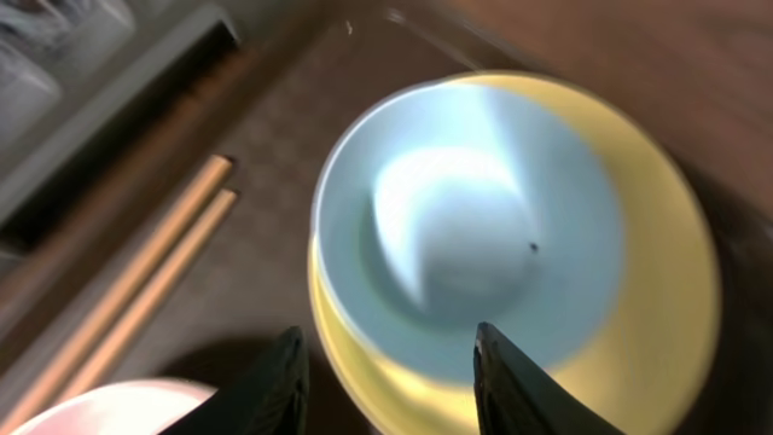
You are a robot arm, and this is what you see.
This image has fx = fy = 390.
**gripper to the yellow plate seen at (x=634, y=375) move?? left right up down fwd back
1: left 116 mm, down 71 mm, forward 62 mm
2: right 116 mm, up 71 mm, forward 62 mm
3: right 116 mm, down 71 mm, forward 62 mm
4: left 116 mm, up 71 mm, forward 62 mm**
3

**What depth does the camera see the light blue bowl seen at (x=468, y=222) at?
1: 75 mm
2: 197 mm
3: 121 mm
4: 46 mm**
2

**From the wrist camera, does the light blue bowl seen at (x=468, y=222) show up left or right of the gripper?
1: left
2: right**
2

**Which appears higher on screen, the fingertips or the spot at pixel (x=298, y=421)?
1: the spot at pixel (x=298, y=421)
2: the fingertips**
2

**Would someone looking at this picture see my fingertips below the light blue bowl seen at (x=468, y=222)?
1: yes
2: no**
1

